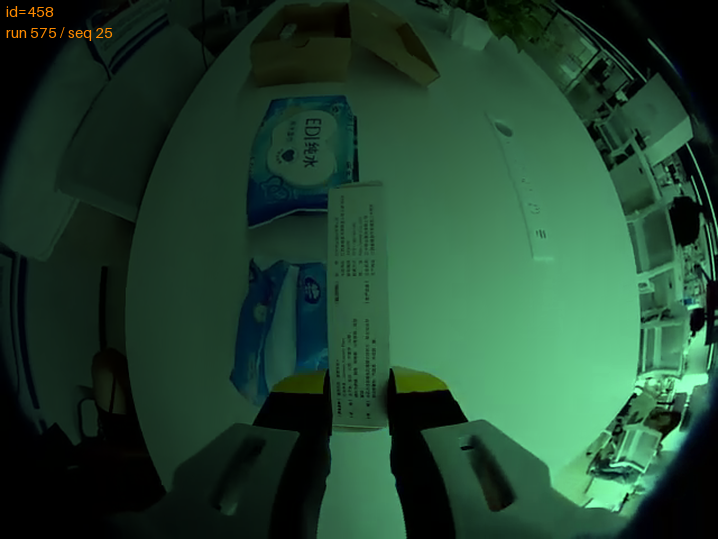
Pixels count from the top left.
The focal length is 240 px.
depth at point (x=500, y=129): 33cm
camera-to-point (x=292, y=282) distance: 18cm
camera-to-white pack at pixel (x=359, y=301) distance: 10cm
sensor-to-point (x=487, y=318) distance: 24cm
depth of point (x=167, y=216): 23cm
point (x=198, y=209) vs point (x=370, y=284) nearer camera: Point (x=370, y=284)
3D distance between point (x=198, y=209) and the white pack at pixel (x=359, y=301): 26cm
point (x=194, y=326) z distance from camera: 21cm
